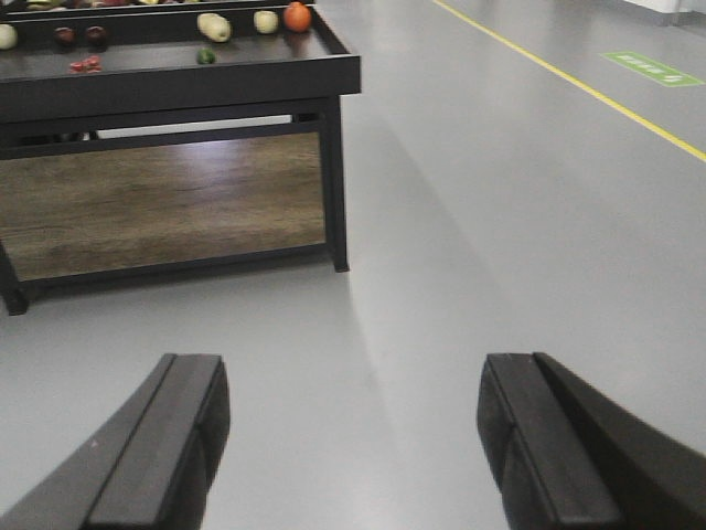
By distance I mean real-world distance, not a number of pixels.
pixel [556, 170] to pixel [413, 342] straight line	133 centimeters
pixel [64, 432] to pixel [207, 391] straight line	142 centimeters
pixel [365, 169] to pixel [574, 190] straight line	90 centimeters
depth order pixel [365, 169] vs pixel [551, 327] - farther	pixel [365, 169]
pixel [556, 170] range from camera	246 centimeters
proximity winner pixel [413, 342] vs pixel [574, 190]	pixel [413, 342]
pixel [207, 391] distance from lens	12 centimeters
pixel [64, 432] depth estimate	131 centimeters
